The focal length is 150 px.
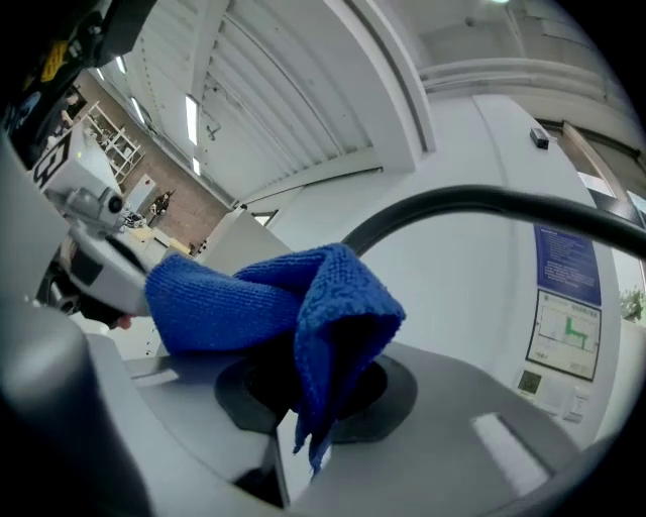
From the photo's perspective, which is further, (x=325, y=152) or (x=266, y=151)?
(x=266, y=151)

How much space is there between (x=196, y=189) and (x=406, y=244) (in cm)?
581.7

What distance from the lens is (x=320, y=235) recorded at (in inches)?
39.83

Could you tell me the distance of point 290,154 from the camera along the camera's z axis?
5.436 ft

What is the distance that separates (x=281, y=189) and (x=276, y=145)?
64.4cm

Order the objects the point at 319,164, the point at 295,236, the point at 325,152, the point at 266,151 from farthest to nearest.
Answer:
the point at 266,151 > the point at 319,164 > the point at 325,152 > the point at 295,236

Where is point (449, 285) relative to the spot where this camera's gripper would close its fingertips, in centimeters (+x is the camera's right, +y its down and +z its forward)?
(43.3, 4.6, 31.7)

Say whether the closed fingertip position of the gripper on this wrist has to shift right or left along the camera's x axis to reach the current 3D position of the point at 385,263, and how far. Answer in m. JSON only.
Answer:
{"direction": "right", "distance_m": 0.271}

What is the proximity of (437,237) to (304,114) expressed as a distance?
1.457 metres

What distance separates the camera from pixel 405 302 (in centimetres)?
49.0

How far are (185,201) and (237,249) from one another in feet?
16.937

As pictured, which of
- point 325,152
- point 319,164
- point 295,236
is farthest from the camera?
point 319,164

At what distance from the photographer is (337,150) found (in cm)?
127.9

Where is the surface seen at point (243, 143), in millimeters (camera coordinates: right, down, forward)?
(-1189, -1678, 1830)

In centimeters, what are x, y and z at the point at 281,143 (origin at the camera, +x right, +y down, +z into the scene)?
(-50.2, -133.7, 154.9)

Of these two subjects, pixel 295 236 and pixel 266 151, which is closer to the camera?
pixel 295 236

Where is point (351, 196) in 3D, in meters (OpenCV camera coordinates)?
(0.207, -0.432, 1.055)

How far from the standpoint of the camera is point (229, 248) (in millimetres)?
706

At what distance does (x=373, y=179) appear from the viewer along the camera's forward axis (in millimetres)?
1015

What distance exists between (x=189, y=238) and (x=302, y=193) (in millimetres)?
4676

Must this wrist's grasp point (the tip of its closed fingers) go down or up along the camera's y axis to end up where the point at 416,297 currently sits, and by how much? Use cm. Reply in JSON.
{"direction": "down", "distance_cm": 9.2}

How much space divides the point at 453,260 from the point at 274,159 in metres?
2.288

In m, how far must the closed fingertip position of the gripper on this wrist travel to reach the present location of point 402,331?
0.474

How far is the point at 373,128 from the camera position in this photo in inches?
28.57

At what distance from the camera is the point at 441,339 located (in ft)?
1.169

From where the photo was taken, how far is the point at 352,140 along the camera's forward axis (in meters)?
1.111

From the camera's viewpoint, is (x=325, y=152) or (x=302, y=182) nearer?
(x=325, y=152)
